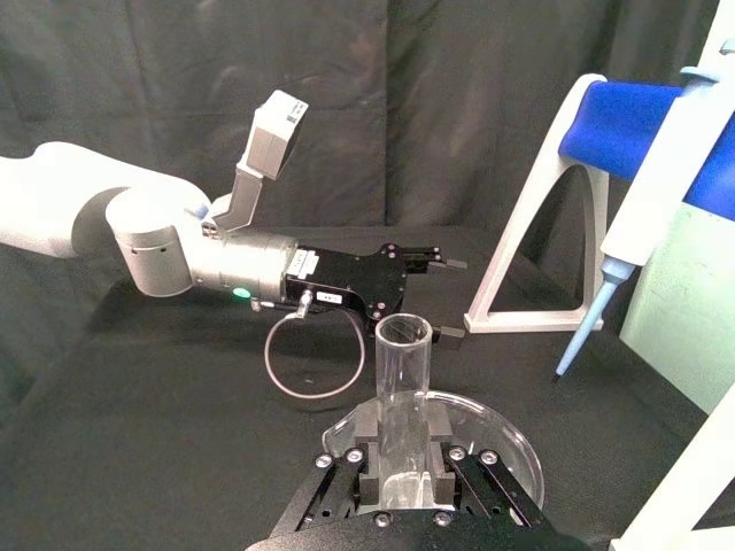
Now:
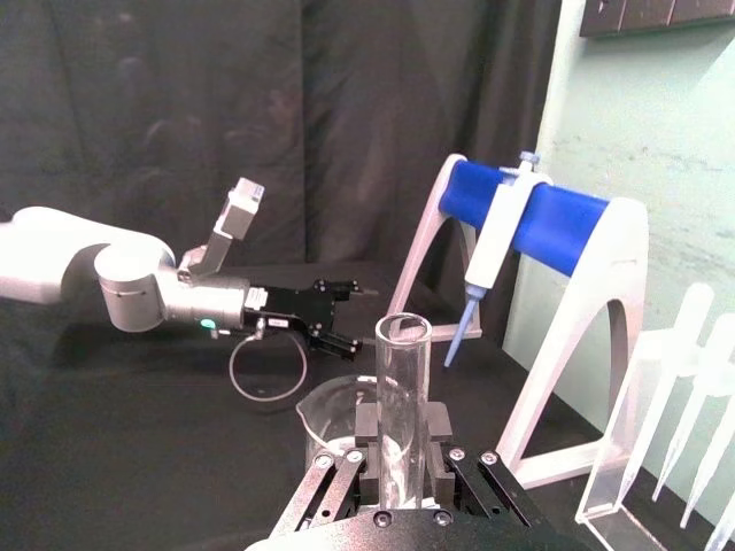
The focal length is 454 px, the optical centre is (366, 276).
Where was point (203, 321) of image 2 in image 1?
[236, 290]
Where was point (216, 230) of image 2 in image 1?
[241, 165]
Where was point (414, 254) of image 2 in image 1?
[518, 216]
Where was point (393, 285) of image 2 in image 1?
[487, 256]
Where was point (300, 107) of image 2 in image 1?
[384, 36]
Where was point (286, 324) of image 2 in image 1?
[339, 300]
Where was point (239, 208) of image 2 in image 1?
[267, 132]
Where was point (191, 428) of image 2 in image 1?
[216, 422]
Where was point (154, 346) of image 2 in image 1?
[198, 312]
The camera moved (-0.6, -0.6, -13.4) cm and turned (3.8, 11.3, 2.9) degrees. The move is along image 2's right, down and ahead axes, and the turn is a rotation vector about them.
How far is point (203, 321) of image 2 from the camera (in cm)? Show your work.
Same point in image 1: (236, 290)
Lens distortion: small
Without the rotation = (236, 290) rotated by (-3.8, -11.3, -2.9) degrees = (133, 332)
Disparity in x = 133 - 203 = -70 px
Pixels from centre = 133 - 366 = -233 px
Depth = (focal length * move right - pixels from centre * move ahead) / disparity = (454 * (-0.6) - (-233) * (-13.4)) / (-70) = (-272.4 - 3122.2) / (-70) = -3394.6 / (-70) = 48.5 cm
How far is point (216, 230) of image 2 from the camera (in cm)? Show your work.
Same point in image 1: (241, 165)
Lens distortion: small
Without the rotation = (241, 165) rotated by (-3.8, -11.3, -2.9) degrees = (135, 198)
Disparity in x = 135 - 216 = -81 px
Pixels from centre = 135 - 366 = -231 px
Depth = (focal length * move right - pixels from centre * move ahead) / disparity = (454 * (-0.6) - (-231) * (-13.4)) / (-81) = (-272.4 - 3095.4) / (-81) = -3367.8 / (-81) = 41.6 cm
